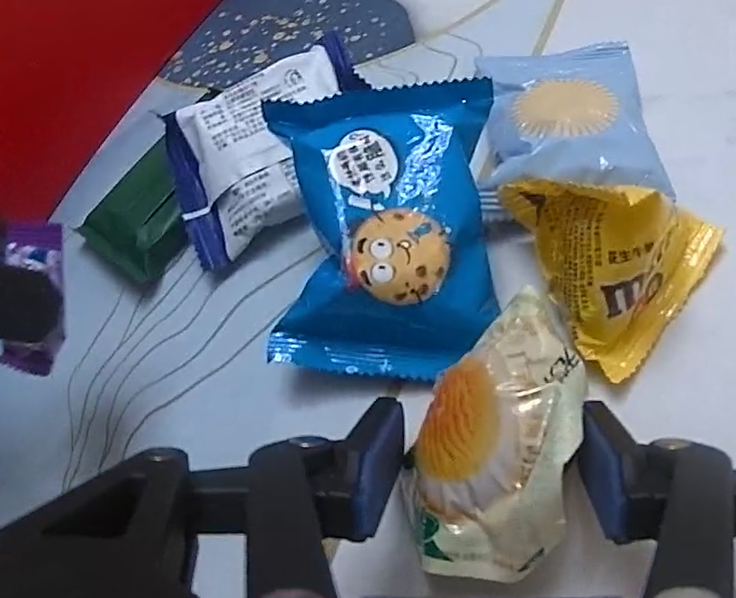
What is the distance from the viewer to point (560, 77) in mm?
216

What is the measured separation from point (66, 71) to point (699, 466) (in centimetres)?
28.0

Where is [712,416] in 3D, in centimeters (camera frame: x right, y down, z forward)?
(8.8, 3.2, 15.6)

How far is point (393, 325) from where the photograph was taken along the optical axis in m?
0.17

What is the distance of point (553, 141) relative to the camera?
19.3 cm

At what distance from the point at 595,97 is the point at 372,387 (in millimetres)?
116

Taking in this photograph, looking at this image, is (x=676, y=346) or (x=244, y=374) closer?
(x=676, y=346)

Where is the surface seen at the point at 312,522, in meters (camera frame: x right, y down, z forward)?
(-0.007, 0.027, 0.078)

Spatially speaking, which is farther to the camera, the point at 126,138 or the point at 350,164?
the point at 126,138

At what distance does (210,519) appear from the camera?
95 mm

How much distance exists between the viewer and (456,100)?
0.19 meters

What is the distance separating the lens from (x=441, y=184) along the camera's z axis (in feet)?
0.58

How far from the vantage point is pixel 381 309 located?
17.1cm

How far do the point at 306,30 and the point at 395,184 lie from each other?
0.15 m

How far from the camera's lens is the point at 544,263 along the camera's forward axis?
0.579 feet

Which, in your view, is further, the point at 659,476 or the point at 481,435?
the point at 481,435

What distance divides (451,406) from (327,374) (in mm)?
72

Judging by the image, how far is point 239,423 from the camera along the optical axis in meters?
0.20

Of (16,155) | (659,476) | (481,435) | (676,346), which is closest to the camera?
(659,476)

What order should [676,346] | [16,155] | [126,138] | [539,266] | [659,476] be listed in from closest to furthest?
[659,476] < [676,346] < [539,266] < [16,155] < [126,138]

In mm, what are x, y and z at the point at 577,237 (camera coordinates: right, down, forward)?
(52, -15, 160)

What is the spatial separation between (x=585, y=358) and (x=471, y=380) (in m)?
0.06

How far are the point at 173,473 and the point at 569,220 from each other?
0.379 feet
